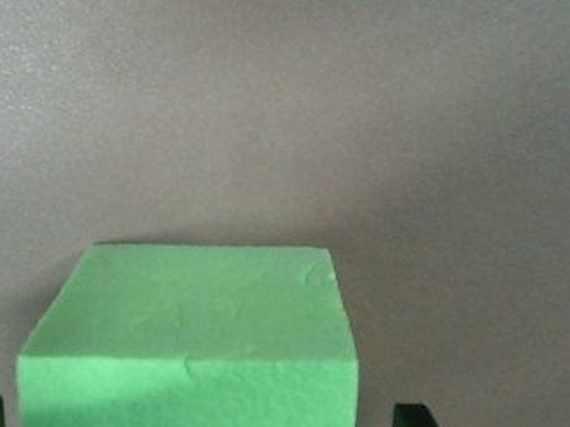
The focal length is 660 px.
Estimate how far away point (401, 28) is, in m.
0.158
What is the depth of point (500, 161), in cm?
16.6
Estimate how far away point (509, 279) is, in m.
0.173
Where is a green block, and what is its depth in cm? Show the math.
Position in the image: (188, 374)
Opposite edges: (21, 416), (354, 416)
Size in pixels = 354 - 21 = 333 px
Physical size ≈ 5.8 cm
Distance from the camera = focal length * physical size / size in pixels = 660 * 5.8 / 333 = 11.5 cm
